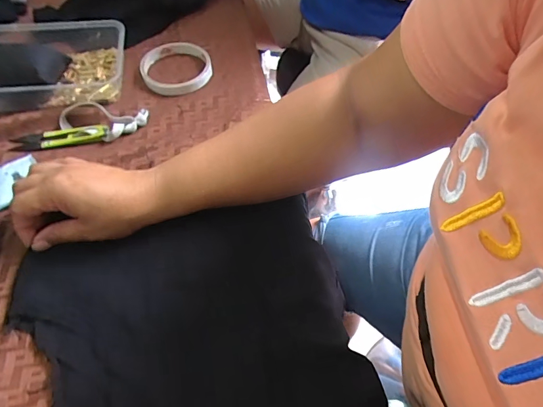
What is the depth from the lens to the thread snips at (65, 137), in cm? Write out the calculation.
Edges: (12, 143), (109, 129)
Actual span across the view: about 10.4 cm
Apparent span = sqrt((109 - 12)^2 + (143 - 129)^2) = 98 px
Focal length: about 370 px
Depth = focal length * actual span / apparent span = 370 * 10.4 / 98 = 39.3 cm
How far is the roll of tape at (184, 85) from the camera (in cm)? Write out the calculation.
Edges: (139, 69), (212, 69)
Actual span across the view: about 9.2 cm
Apparent span = 212 - 139 = 73 px
Depth = focal length * actual span / apparent span = 370 * 9.2 / 73 = 46.6 cm
